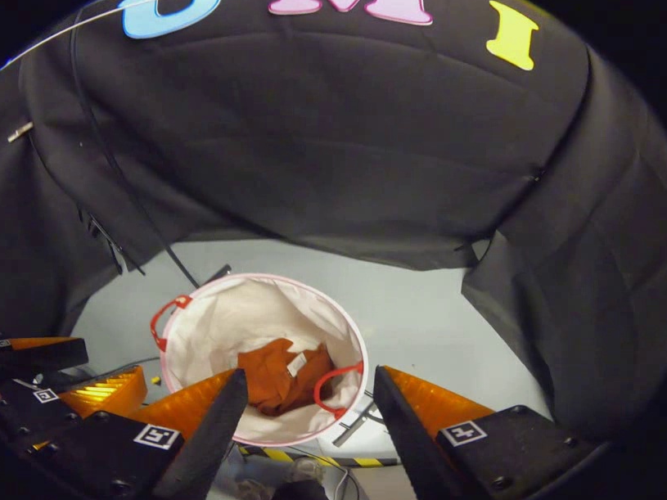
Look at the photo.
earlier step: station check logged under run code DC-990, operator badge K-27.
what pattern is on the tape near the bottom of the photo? the tape has diagonal black and yellow stripes.
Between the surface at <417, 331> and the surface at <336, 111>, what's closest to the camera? the surface at <336, 111>
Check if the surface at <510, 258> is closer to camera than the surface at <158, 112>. no
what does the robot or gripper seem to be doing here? it looks like it's putting clothing into a basket or taking it out.
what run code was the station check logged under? the station check was logged under run code DC-990.
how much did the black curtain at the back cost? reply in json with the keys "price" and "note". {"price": null, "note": "can't tell the curtain's price from a photo"}
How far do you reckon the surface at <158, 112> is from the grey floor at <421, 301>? 51.1 inches
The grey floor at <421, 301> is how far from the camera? 44.8 inches
